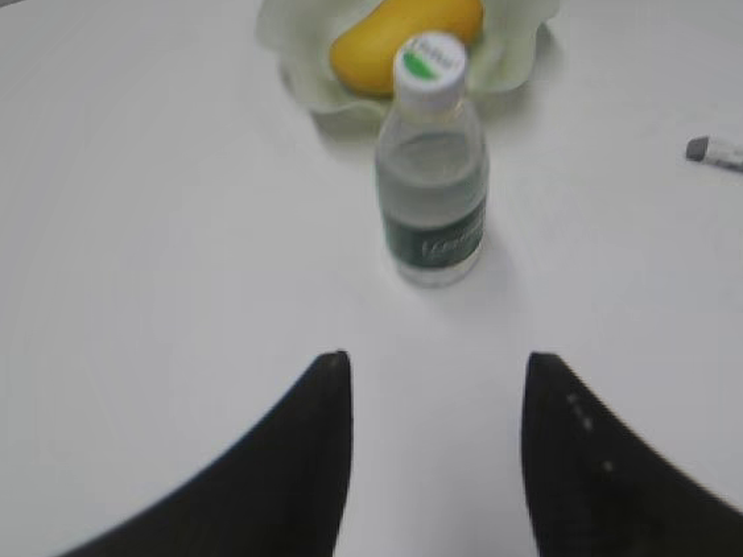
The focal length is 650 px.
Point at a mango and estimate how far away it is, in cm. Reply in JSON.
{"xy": [429, 4], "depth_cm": 45.7}
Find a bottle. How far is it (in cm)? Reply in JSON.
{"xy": [432, 163], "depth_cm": 30.5}
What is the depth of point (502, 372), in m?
0.379
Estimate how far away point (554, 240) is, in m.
0.421
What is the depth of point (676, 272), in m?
0.408
